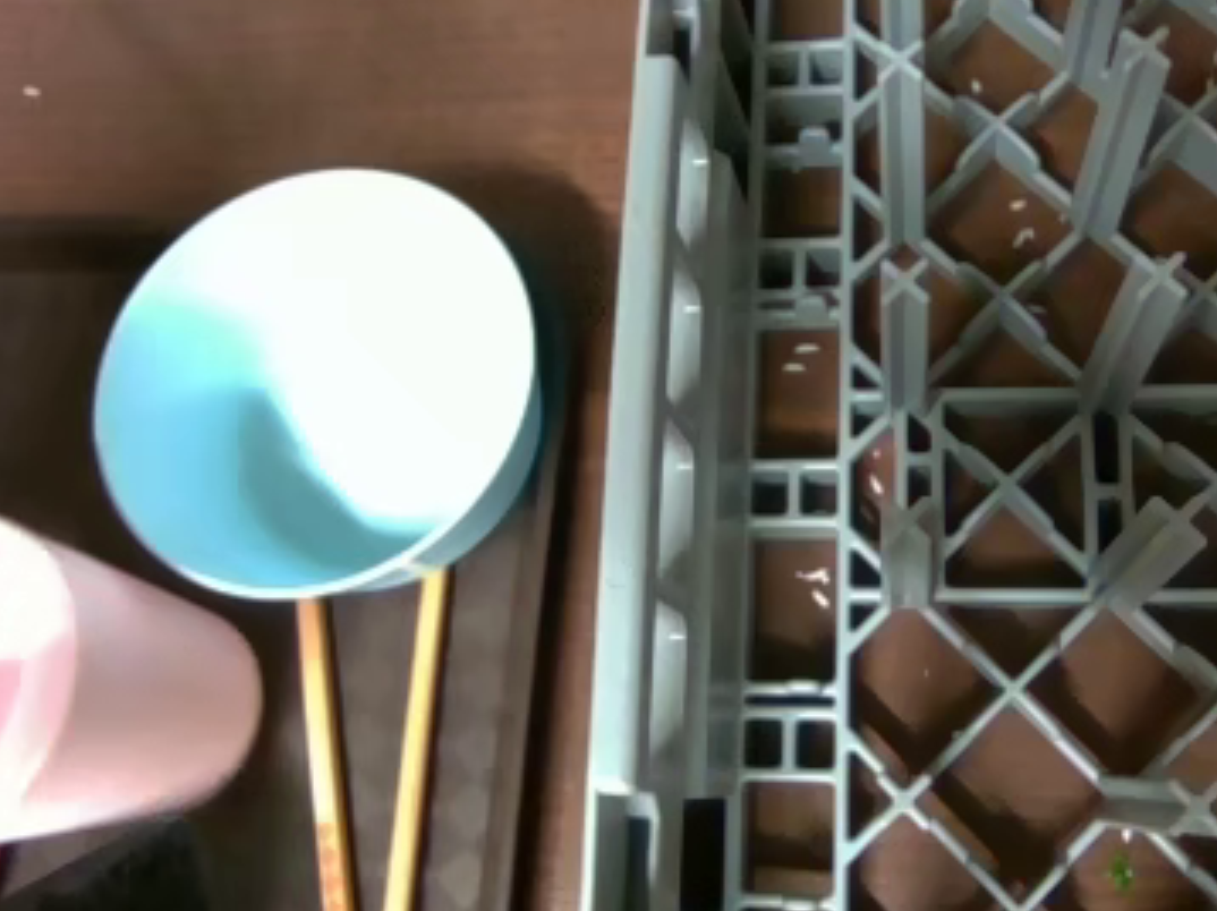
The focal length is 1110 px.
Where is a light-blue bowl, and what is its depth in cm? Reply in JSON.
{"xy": [317, 389], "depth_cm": 33.1}
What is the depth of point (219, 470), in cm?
31.1
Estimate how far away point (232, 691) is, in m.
0.304
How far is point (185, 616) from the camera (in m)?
0.295
